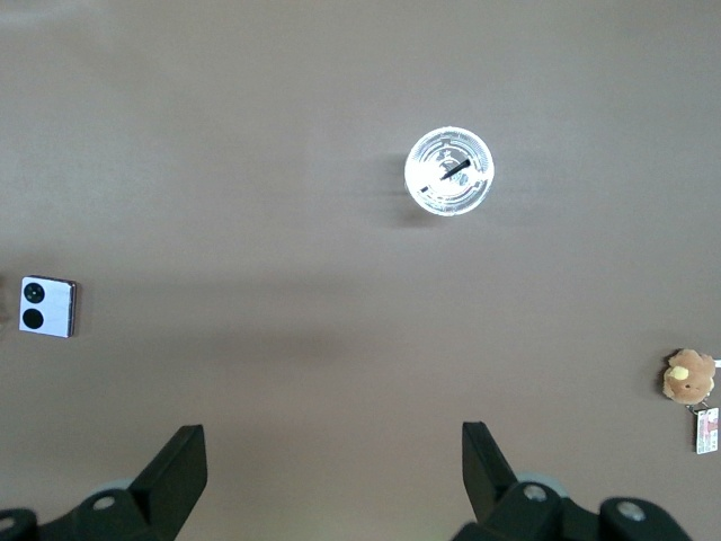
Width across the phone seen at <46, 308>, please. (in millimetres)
Around 85 millimetres, I'd say.

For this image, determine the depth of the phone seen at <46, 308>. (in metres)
Estimated at 0.65 metres.

